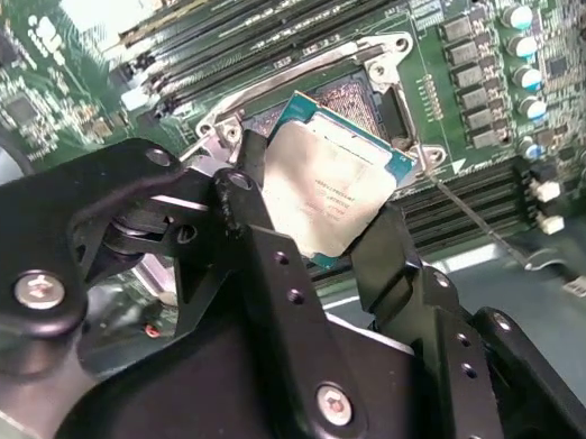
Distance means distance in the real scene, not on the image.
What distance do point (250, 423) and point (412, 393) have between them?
0.116 feet

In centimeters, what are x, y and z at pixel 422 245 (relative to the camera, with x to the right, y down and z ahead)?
(7.0, 1.4, 24.2)

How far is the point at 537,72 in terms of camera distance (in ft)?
0.603

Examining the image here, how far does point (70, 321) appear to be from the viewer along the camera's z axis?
0.060m

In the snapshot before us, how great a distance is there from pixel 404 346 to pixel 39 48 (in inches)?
7.54

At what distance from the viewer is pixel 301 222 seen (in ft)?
0.488

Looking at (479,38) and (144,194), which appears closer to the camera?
(144,194)

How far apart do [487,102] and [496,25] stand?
0.033 m

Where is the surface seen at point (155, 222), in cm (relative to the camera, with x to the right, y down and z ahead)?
(-3.2, 0.1, 10.4)

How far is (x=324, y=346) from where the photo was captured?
7.2 cm

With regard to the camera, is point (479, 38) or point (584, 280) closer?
point (479, 38)

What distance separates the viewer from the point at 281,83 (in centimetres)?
19.4

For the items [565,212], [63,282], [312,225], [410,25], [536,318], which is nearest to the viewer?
[63,282]

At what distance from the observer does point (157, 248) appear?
10.5 cm

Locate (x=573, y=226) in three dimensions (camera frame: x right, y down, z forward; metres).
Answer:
(0.145, 0.004, 0.230)

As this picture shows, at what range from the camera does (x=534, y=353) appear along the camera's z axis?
0.352ft

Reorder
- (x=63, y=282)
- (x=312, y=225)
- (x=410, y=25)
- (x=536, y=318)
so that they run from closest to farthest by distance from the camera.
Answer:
(x=63, y=282), (x=312, y=225), (x=410, y=25), (x=536, y=318)

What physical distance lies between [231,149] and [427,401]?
5.98 inches

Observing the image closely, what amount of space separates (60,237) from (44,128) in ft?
0.549

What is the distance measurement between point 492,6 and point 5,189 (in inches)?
7.27

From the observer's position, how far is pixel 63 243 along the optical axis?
0.230 feet

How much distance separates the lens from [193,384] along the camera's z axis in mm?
63
